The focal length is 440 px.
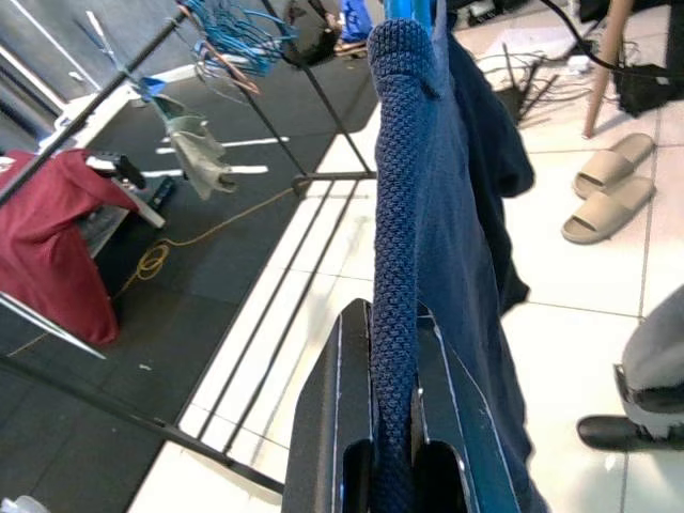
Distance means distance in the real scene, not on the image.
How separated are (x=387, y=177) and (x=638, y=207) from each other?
127.0 centimetres

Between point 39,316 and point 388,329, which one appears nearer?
point 388,329

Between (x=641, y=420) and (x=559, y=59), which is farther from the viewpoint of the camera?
(x=559, y=59)

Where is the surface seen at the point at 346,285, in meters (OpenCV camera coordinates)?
(0.005, 0.095, 1.300)

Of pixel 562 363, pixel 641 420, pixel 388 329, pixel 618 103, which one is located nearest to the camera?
pixel 388 329

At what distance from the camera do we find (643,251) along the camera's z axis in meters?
1.035

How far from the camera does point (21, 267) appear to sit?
4.730ft

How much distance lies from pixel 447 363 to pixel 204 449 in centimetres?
101.1

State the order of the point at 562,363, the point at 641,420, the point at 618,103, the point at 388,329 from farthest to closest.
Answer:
the point at 618,103, the point at 562,363, the point at 641,420, the point at 388,329

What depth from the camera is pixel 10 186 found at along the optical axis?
748 mm

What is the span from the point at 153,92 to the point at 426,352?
99.0cm

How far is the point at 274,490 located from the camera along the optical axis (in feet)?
3.181

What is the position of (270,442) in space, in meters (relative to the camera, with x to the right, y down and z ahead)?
(-0.186, 0.475, 1.087)

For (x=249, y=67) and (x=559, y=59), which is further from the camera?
(x=559, y=59)

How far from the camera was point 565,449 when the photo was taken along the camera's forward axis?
2.778 feet

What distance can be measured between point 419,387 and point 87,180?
177.5cm

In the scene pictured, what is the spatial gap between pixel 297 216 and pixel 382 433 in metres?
1.532

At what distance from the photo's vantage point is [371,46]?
0.086m

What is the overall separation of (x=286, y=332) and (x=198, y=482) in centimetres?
44.6

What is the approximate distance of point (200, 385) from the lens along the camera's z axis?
1.286 meters

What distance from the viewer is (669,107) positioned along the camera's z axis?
126.6cm

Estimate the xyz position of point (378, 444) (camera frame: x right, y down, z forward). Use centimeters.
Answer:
(0.5, 2.9, 6.7)

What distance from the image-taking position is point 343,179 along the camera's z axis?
1468 mm
